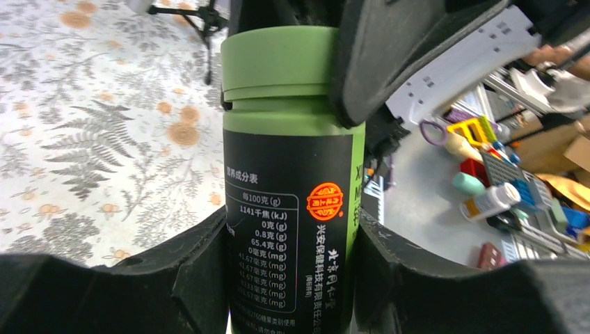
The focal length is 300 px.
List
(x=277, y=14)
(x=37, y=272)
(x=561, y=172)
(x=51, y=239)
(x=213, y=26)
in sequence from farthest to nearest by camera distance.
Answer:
(x=561, y=172), (x=213, y=26), (x=51, y=239), (x=277, y=14), (x=37, y=272)

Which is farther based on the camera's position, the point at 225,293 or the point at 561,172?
the point at 561,172

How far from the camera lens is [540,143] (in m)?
2.620

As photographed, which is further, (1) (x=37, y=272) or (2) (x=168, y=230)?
(2) (x=168, y=230)

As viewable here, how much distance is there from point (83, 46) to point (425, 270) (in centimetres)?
58.2

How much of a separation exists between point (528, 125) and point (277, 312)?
2497 mm

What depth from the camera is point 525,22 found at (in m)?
0.366

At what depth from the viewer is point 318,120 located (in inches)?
3.35

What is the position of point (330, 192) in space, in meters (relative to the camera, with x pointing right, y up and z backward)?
(0.010, -0.007, -0.091)

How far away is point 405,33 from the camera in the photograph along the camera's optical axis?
8.9 cm

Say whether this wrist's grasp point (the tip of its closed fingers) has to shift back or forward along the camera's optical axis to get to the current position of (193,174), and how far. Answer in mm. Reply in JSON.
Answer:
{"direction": "forward", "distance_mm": 290}

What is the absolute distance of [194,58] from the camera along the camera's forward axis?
0.555m

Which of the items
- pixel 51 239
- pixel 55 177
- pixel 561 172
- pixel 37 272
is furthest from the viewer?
pixel 561 172

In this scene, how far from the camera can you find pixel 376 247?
8.9 centimetres

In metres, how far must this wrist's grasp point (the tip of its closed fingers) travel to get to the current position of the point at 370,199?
0.440

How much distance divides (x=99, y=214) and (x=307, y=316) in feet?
1.168

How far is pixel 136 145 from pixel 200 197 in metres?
0.118

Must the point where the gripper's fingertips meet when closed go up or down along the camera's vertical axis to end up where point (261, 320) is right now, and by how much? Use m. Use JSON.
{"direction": "down", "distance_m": 0.032}

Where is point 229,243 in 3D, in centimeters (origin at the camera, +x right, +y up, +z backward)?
(-2.4, -2.6, -10.7)

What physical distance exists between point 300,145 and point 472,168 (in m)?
0.763

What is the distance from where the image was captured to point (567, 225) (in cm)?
237.5

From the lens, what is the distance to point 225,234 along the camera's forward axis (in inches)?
4.34

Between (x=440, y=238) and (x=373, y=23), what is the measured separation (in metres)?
0.609

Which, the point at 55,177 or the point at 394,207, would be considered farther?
the point at 394,207

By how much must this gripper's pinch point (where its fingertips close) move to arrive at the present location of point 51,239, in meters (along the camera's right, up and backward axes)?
(-0.269, -0.058, -0.177)

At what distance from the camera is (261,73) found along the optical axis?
0.085 meters

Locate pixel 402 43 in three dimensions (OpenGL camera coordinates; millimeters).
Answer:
(31, 38, -88)
